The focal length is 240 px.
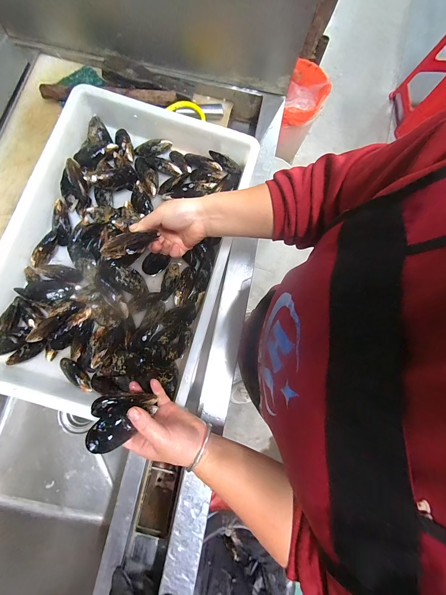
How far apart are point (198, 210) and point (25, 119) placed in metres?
0.531

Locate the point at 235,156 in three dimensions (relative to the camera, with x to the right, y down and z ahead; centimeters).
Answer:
(2.4, -30.1, 50.3)

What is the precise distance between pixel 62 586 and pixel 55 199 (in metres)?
0.760

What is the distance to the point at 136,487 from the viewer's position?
0.461m

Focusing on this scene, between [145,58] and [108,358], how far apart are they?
66.2 cm

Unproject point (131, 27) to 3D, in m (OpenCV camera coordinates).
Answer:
(-0.193, -0.566, 0.472)

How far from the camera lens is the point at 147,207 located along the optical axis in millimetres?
482

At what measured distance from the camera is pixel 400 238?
0.581 ft

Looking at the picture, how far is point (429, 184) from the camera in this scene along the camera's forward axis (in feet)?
0.528

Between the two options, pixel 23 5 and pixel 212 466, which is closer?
pixel 212 466

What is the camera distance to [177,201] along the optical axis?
1.137 ft

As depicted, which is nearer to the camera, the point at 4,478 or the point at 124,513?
the point at 124,513

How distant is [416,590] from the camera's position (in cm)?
14.0

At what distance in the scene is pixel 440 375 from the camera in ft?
0.498

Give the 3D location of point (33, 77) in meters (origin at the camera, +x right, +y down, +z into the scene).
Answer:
(-0.448, -0.521, 0.529)

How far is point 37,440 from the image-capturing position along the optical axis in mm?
671

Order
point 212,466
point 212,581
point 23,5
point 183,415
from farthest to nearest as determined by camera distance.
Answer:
point 212,581 > point 23,5 > point 183,415 > point 212,466

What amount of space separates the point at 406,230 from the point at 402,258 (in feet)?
0.063

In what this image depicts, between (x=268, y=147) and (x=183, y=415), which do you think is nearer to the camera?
(x=183, y=415)

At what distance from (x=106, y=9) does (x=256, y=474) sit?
860 millimetres

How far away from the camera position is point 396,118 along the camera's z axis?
168.9 cm

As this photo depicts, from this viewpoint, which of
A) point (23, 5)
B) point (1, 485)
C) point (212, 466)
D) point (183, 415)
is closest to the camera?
point (212, 466)

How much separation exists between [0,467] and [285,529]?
2.505 ft
